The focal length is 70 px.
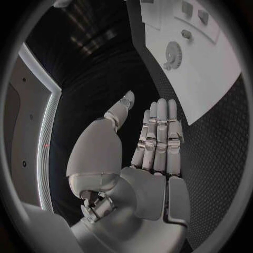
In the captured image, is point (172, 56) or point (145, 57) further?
point (145, 57)

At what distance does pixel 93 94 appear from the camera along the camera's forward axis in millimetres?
1007

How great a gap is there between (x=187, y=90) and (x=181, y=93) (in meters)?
0.024

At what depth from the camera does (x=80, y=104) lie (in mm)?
989

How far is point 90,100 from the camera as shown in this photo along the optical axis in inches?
38.51

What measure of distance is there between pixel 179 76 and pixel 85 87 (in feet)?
4.643

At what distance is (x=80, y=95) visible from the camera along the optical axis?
1072 mm

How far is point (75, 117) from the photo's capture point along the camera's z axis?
3.063 ft

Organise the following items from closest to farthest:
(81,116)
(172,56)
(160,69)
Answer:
(172,56), (160,69), (81,116)

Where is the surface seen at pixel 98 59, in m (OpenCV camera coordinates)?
(-0.625, -1.148, 1.190)

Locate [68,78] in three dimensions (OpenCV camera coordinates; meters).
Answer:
(-1.405, -0.901, 1.191)

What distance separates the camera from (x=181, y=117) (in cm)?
19.6

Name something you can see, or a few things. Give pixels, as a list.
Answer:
- board (211, 79)
- gear (172, 53)

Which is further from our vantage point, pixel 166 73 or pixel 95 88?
pixel 95 88

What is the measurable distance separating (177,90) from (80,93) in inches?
55.56

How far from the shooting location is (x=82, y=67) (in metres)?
1.178

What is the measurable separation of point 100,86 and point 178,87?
1140mm

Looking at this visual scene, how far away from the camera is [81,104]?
996mm
